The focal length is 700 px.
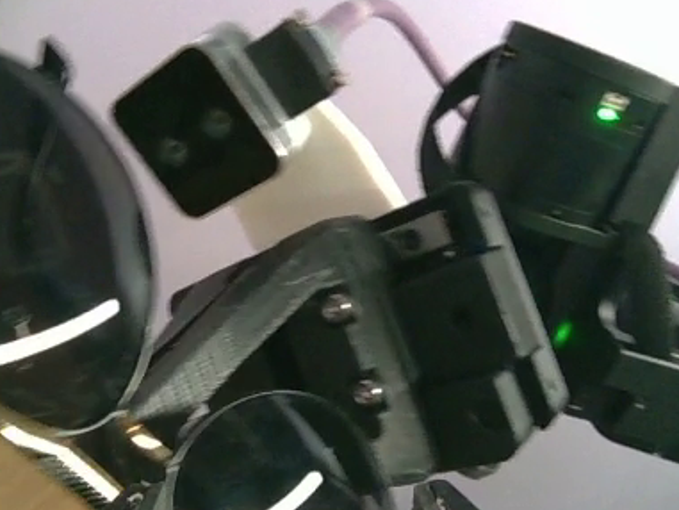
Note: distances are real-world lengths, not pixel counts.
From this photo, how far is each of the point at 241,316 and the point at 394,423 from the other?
0.045 m

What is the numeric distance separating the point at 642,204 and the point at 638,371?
0.192ft

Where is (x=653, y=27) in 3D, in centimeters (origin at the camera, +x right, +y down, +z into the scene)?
(26.5, -19.3, 61.9)

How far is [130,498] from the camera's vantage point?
0.272 feet

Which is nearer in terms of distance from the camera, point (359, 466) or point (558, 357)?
point (359, 466)

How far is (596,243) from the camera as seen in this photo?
0.819ft

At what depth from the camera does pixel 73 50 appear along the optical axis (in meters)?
0.733

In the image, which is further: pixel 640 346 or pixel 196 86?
pixel 640 346

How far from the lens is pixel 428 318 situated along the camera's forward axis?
176mm

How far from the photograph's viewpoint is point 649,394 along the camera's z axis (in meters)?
0.251

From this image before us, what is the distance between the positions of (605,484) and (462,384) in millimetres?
602

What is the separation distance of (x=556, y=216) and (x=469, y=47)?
0.449 metres

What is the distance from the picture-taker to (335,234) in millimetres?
169

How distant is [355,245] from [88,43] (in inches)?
25.89

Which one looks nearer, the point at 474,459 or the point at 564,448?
the point at 474,459

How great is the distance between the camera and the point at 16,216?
95 mm

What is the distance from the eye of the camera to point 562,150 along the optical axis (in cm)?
23.8

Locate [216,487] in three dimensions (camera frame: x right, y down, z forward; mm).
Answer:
(-22, 41, 120)

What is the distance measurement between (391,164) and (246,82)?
20.05 inches

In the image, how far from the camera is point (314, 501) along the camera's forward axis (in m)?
0.126

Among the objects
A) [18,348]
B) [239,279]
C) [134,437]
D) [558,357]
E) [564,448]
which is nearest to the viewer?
[18,348]

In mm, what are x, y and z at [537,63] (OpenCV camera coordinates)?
(65, -63, 237)

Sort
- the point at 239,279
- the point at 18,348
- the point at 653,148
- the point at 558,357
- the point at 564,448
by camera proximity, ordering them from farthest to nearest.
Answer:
the point at 564,448
the point at 558,357
the point at 653,148
the point at 239,279
the point at 18,348
